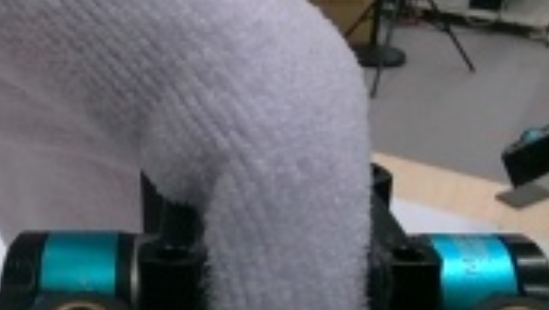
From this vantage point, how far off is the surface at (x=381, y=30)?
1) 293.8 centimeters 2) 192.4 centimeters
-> 1
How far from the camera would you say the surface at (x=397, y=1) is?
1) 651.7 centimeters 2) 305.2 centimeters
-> 2
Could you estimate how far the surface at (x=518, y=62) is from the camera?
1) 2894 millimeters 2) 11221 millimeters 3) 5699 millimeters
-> 1
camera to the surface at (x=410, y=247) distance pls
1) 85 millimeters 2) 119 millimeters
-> 1
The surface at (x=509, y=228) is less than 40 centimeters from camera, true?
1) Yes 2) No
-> 2
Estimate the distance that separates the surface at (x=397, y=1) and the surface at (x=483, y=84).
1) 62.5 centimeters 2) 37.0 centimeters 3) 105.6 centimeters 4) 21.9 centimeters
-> 1
